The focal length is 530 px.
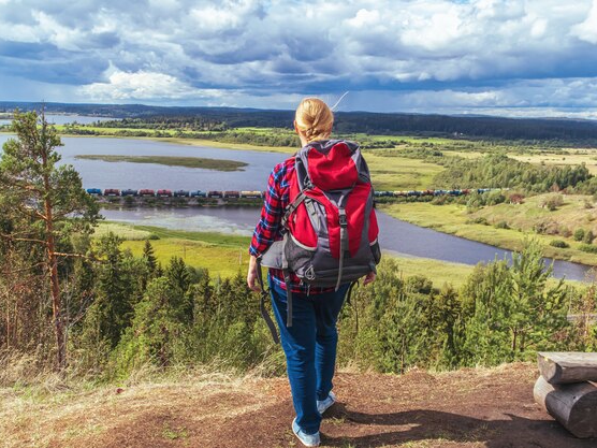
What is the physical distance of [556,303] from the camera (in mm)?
15429

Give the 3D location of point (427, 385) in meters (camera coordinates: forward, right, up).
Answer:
(5.53, 1.35, -1.68)

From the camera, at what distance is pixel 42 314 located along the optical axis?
11.6 meters

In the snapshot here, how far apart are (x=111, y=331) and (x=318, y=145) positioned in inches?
1234

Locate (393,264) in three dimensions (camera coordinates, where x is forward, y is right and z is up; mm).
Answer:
(41281, 7393, -3173)

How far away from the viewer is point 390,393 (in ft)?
17.0

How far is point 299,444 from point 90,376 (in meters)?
3.50

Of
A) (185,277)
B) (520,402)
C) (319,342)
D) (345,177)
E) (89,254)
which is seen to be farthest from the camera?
(185,277)

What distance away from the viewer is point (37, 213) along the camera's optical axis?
1338 cm

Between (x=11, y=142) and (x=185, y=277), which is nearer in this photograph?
(x=11, y=142)

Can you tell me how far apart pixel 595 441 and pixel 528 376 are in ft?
5.39

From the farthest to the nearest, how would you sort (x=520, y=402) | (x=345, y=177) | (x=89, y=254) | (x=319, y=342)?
(x=89, y=254) → (x=520, y=402) → (x=319, y=342) → (x=345, y=177)

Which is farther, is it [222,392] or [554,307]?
[554,307]

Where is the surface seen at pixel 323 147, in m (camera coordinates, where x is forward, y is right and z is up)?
(3.39, 0.16, 0.49)

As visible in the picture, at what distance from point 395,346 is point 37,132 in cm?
1627

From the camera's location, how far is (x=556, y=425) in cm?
436

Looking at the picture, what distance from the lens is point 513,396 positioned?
500 cm

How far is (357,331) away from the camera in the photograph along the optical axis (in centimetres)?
2850

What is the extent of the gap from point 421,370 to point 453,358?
784 inches

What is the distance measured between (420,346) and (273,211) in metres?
20.9

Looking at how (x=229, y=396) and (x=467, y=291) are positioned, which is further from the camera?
(x=467, y=291)

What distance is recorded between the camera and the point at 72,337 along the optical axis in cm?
1775

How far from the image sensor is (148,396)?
488 cm
